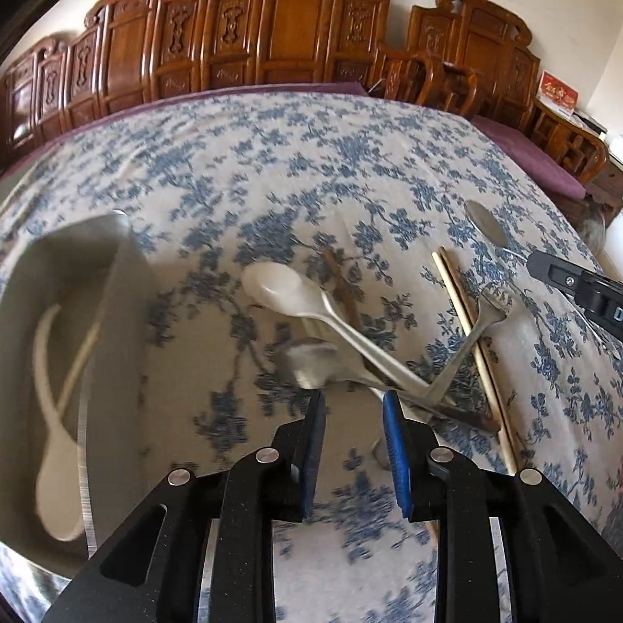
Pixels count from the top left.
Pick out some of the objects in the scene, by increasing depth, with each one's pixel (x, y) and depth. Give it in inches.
- white plastic spoon: [277, 287], 6.4 in
- metal spoon: [309, 363], 6.5 in
- metal spoon: [489, 314], 7.6 in
- purple seat cushion: [548, 176], 29.0 in

